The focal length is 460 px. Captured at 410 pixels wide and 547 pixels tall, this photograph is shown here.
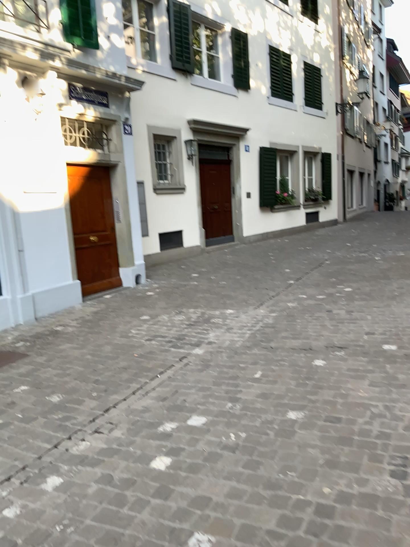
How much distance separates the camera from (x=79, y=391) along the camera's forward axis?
3.23 m

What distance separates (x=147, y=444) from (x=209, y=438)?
33cm

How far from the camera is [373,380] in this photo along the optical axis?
294 cm

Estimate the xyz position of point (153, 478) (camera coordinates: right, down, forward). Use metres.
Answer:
(-0.24, 0.99, 2.13)

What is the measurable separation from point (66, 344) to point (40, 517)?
2.42 m

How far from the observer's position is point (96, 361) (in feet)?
12.5

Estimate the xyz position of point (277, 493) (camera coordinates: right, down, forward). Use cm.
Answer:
(31, 96, 194)

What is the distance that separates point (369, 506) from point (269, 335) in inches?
92.8

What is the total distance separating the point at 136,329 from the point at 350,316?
83.7 inches

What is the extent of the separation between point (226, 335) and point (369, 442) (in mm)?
2106

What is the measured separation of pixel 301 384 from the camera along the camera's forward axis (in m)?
3.00

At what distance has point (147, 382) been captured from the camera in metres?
3.31

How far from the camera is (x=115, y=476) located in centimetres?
218

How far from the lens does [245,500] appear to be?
192 centimetres

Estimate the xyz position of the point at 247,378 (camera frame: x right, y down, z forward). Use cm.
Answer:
(31, 78, 321)

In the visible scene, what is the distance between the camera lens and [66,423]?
2781mm

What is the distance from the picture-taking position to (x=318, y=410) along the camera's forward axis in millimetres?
2627
